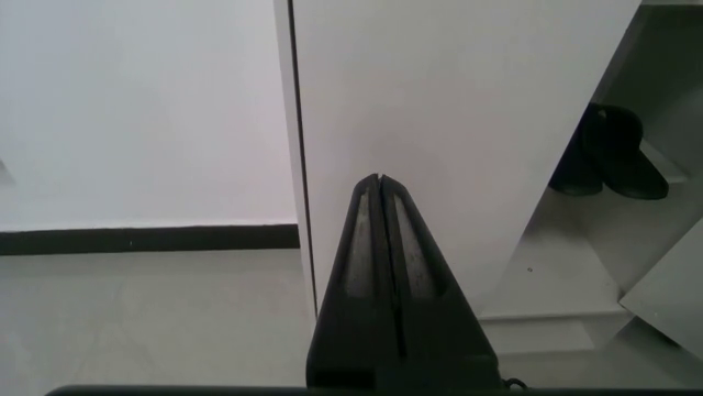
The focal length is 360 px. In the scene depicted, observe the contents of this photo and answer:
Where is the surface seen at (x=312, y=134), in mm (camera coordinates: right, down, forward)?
(-34, -62, 328)

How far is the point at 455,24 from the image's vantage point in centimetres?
27.4

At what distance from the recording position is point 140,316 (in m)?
0.743

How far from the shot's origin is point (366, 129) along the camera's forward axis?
1.080 ft

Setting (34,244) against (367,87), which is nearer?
(367,87)

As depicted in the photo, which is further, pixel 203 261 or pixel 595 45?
pixel 203 261

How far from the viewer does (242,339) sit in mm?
719

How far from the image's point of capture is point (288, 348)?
27.94 inches

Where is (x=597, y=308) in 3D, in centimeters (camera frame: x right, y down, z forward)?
(42.4, 18.0, 61.3)

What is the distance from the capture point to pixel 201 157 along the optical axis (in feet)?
2.300

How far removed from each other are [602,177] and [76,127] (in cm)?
86.2

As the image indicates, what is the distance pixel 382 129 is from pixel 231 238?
0.609 m

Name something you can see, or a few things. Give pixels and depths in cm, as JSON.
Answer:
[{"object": "floor", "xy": [144, 319], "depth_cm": 74.0}]

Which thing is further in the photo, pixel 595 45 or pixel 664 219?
pixel 664 219

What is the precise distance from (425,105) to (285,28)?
0.134m

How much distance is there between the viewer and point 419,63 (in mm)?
292

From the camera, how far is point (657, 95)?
0.560 m

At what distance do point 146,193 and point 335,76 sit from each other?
621 millimetres
